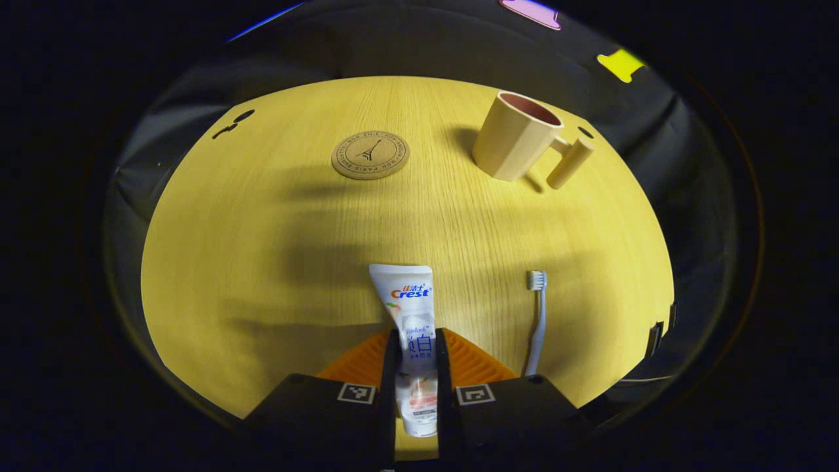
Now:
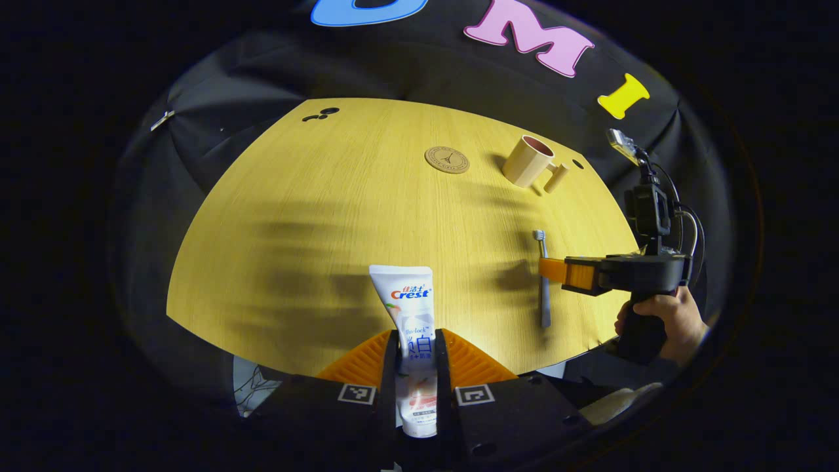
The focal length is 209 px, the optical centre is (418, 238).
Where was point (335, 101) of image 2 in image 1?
[256, 101]
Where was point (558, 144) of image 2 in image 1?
[553, 107]
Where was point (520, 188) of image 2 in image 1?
[505, 183]
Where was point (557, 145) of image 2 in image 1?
[553, 108]
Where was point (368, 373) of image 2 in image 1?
on the gripper
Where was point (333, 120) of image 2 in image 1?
[240, 131]
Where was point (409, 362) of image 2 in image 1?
on the gripper
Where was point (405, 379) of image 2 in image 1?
on the gripper
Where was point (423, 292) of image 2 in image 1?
moved
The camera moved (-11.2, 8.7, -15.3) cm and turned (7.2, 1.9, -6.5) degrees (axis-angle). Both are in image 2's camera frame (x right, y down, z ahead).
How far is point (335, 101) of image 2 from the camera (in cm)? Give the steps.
Match in image 1: (256, 101)
Lens distortion: too large to triangulate
Estimated depth ≈ 46.4 cm
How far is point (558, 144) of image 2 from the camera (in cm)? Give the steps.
Match in image 1: (553, 107)
Lens distortion: too large to triangulate
Estimated depth ≈ 62.4 cm
